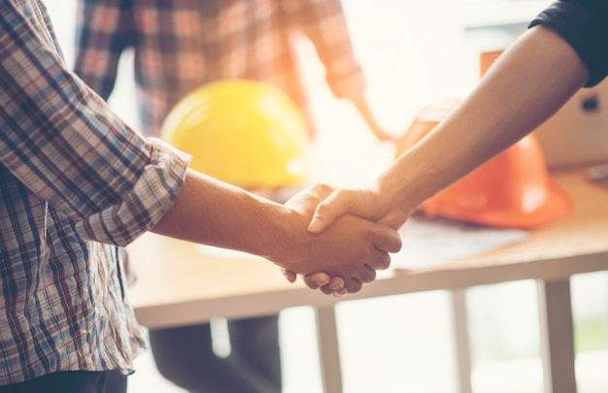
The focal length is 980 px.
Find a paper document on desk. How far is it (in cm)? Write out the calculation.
Location: (448, 241)
Edge pixels: (392, 255), (527, 232)
Size in pixels = sqrt((527 - 392)**2 + (255 - 232)**2) = 137 px
Real size ~ 20.1 cm
Distance from the camera = focal length * real size / size in pixels = 980 * 20.1 / 137 = 143.8 cm
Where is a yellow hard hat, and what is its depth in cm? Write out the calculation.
Location: (240, 134)
Edge pixels: (170, 111), (302, 153)
Size in pixels = sqrt((302 - 170)**2 + (153 - 111)**2) = 139 px
Real size ~ 22.7 cm
Distance from the camera = focal length * real size / size in pixels = 980 * 22.7 / 139 = 160.0 cm
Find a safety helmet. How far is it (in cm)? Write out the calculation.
Location: (493, 182)
Edge pixels: (400, 138), (565, 215)
Size in pixels = sqrt((565 - 400)**2 + (215 - 138)**2) = 182 px
Real size ~ 28.0 cm
Distance from the camera = focal length * real size / size in pixels = 980 * 28.0 / 182 = 150.8 cm
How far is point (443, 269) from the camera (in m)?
1.329
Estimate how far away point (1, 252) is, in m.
1.030
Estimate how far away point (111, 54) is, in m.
1.791
